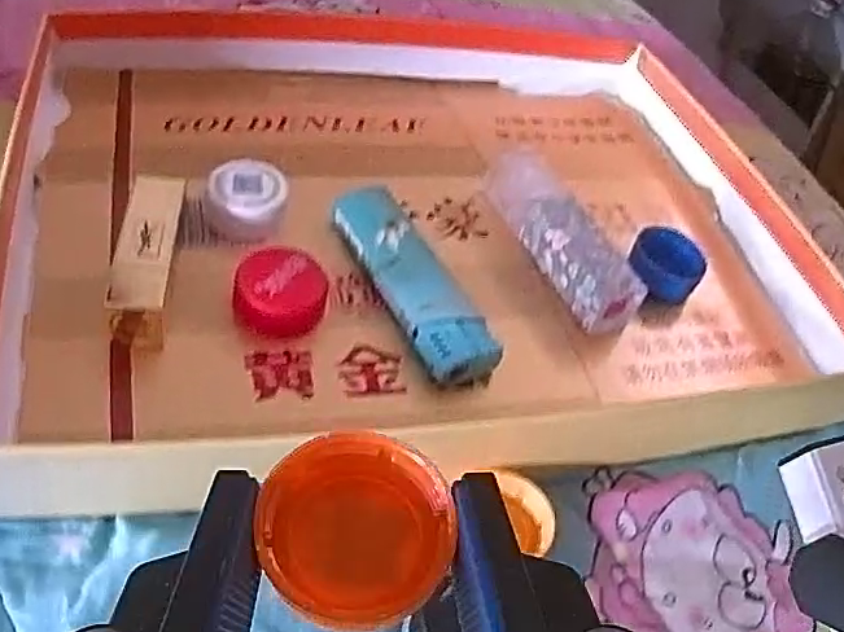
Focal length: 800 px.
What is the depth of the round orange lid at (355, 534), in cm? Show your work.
True span ~ 3.1 cm
Opposite edges: (355, 431), (355, 631)
Span in pixels = 631 - 431 = 200 px
Depth = focal length * true span / span in pixels = 800 * 3.1 / 200 = 12.4 cm
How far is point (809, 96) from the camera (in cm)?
145.4
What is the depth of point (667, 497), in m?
0.220
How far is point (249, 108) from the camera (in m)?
0.341
